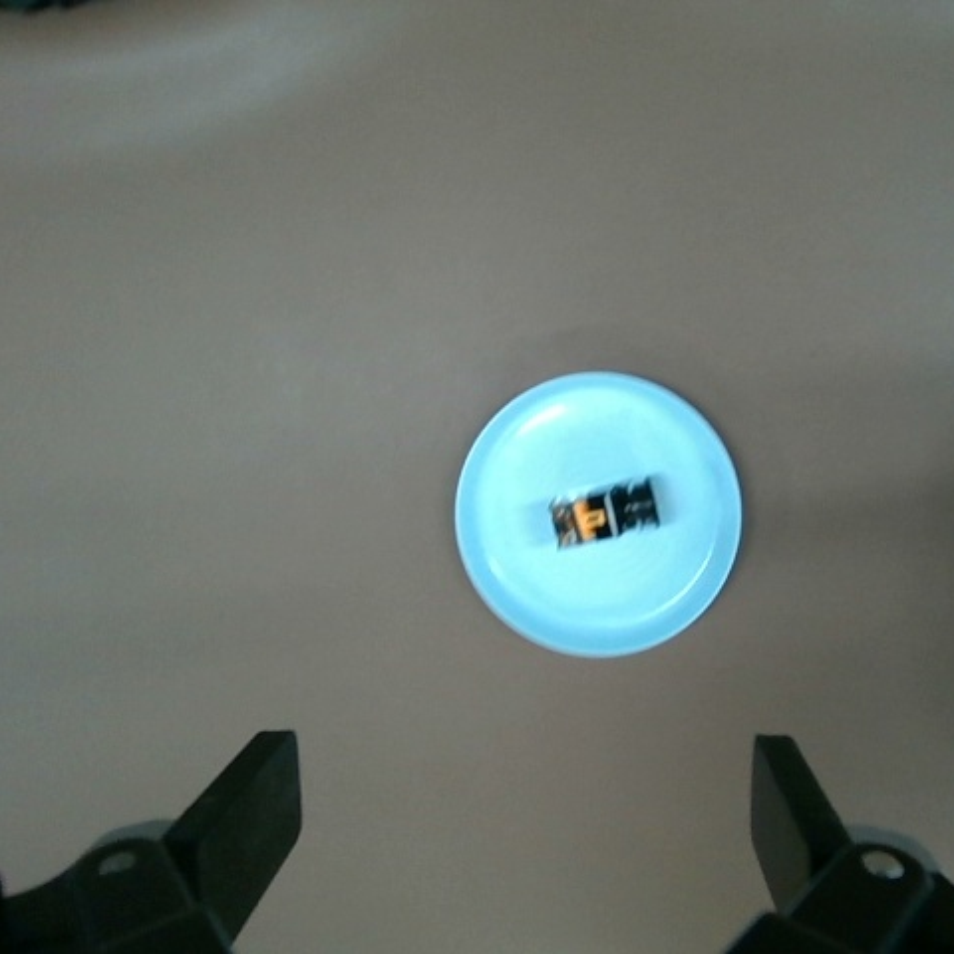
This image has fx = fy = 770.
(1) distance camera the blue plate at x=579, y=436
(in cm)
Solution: Close to 50.7 centimetres.
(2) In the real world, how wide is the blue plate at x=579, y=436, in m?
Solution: Just about 0.186 metres.
